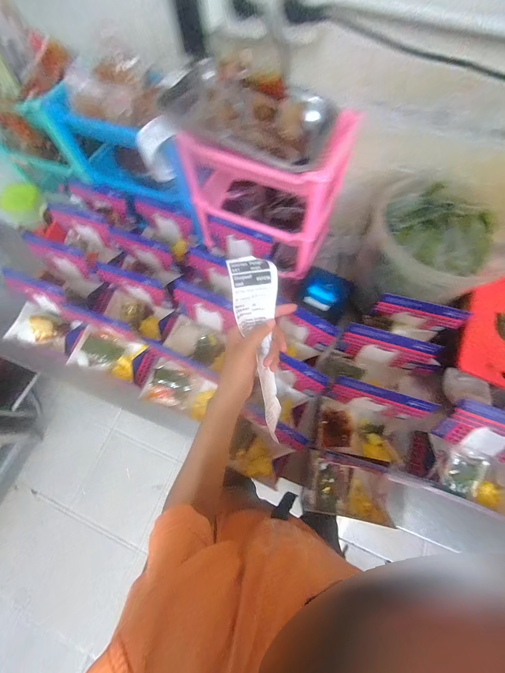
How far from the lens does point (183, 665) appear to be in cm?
13.3

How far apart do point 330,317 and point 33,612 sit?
1899mm

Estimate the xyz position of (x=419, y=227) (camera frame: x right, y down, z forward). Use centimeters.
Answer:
(34.3, -22.5, 51.8)

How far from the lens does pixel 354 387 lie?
1.554 ft

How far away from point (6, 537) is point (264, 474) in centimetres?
147.3

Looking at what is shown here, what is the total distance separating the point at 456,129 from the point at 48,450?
190.9 cm

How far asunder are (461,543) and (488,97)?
80.7cm

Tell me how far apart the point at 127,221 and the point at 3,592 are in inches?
67.23

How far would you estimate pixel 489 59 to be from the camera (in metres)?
0.378

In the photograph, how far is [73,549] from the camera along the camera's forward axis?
1.300m

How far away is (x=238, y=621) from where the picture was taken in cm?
16.5

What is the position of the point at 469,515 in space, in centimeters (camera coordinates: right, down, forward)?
(44.4, 36.7, 51.5)

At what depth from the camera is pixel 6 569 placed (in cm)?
114.8

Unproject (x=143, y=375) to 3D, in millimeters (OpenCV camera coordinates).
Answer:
(-274, 98, 632)

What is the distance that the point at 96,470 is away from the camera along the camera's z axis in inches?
52.03

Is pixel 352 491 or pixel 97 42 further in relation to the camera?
pixel 97 42

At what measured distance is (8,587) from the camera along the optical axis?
3.742ft

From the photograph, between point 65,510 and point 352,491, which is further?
point 65,510

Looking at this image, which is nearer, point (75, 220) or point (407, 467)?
point (407, 467)

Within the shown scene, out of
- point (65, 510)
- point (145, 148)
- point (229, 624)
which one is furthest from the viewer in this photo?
point (65, 510)

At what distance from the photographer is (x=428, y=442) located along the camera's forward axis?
0.522 metres

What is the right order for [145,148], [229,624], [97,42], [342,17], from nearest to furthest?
1. [229,624]
2. [342,17]
3. [145,148]
4. [97,42]

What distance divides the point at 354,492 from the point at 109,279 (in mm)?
730
